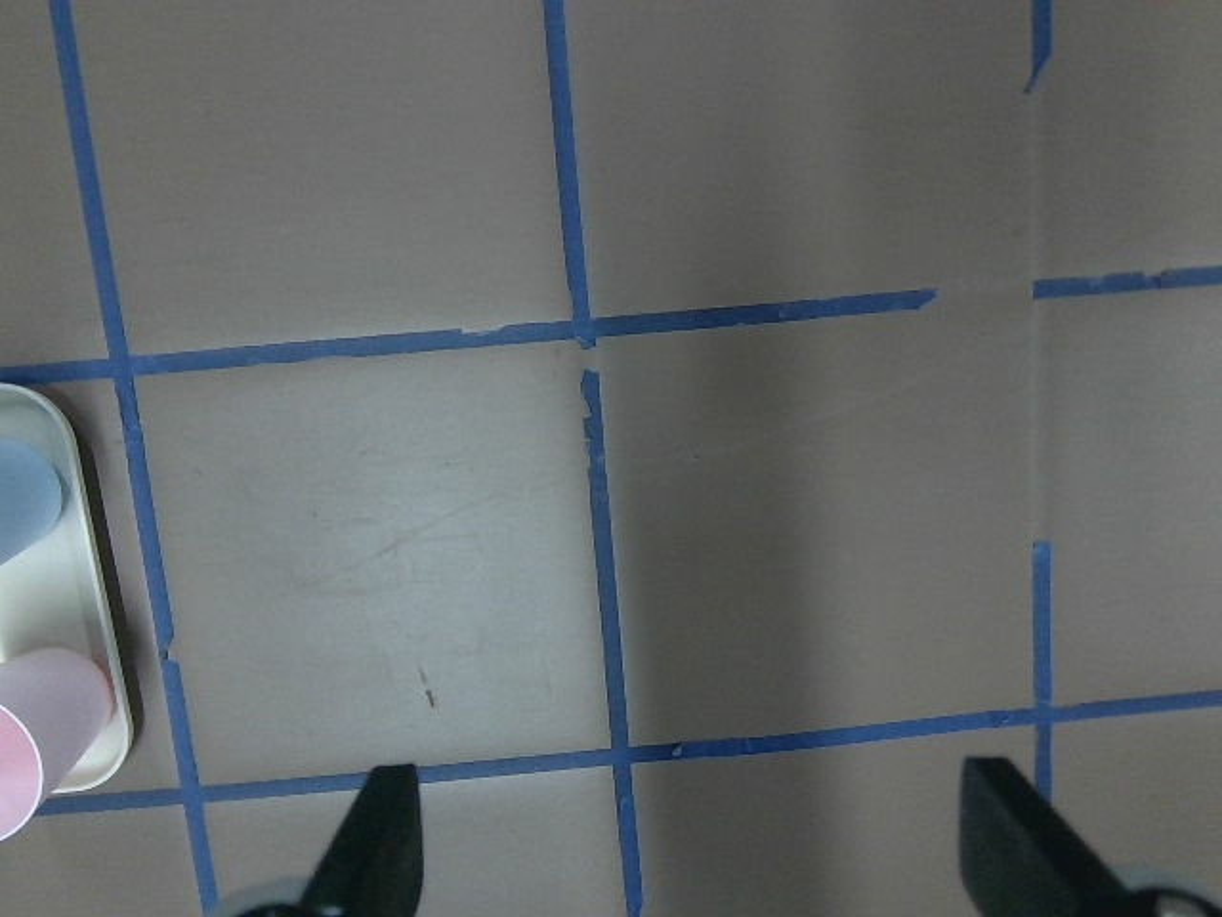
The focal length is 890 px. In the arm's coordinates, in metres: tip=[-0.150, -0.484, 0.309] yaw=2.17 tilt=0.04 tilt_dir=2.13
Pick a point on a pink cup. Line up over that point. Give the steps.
Pink cup: at (58, 698)
Going straight down, the gripper lands at: (622, 501)
Gap right in the picture ≈ -0.281 m
Gap up in the picture ≈ -0.083 m
Picture right, in the arm's axes = (cos(yaw), sin(yaw)) = (cos(2.17), sin(2.17)) = (-0.564, 0.826)
Picture up, in the arm's axes = (-sin(yaw), cos(yaw)) = (-0.826, -0.564)
Move = gap right * picture right + gap up * picture up = -0.281 * (-0.564, 0.826) + (-0.083) * (-0.826, -0.564) = (0.227, -0.185) m
Target = tip + move = (-0.150, -0.484) + (0.227, -0.185) = (0.077, -0.669) m
Length of the move = sqrt(0.227^2 + (-0.185)^2) = 0.293 m
Already lined up (within 0.02 m)? 0.293 >= 0.02, so no
